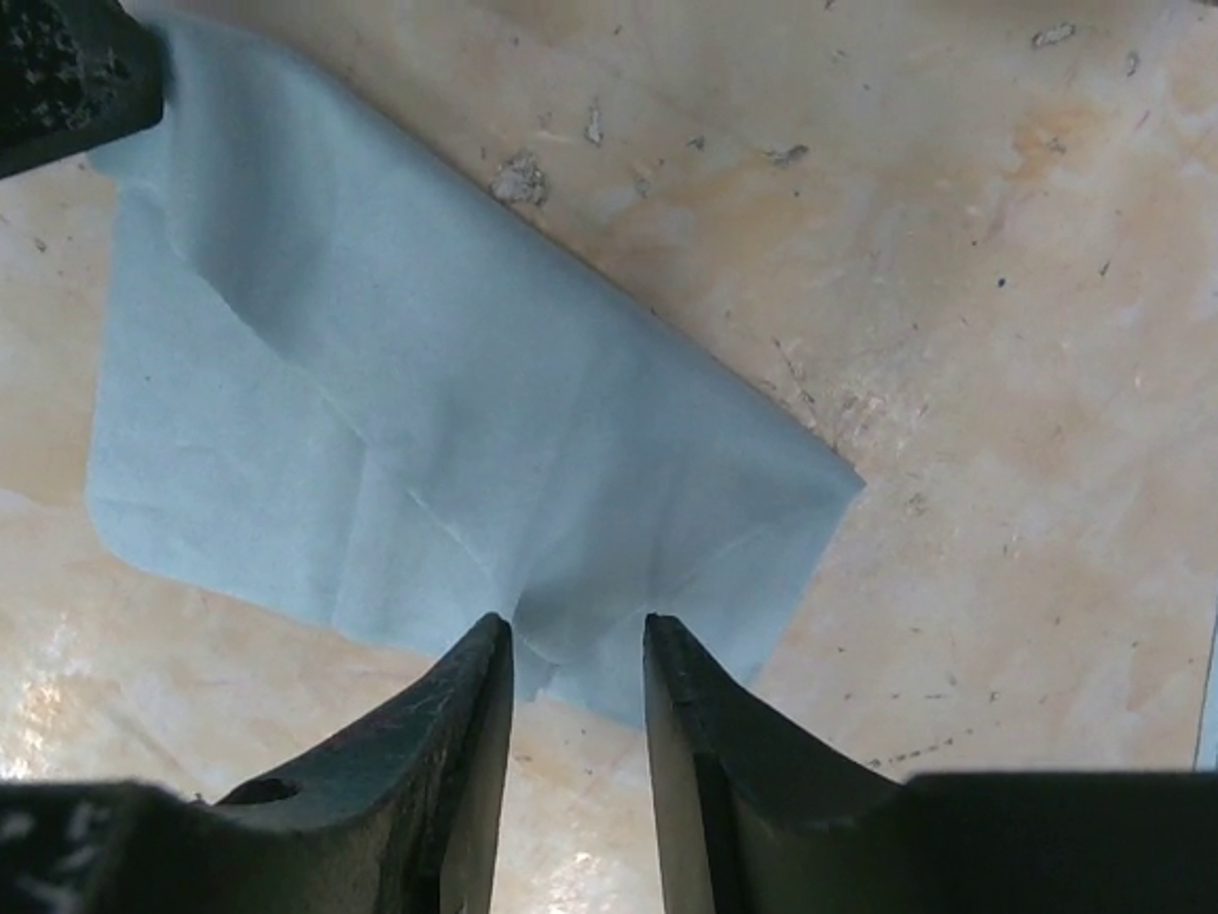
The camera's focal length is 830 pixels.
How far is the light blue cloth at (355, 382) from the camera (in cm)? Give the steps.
Real span ~ 13.6 cm
Edge pixels: (114, 258), (792, 609)
Span in pixels = sqrt((792 - 114)**2 + (609 - 258)**2) = 763 px
Depth = focal length * real span / span in pixels = 830 * 13.6 / 763 = 14.8 cm
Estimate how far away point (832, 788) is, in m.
0.072
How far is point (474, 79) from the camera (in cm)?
13.0
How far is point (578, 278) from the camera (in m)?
0.138
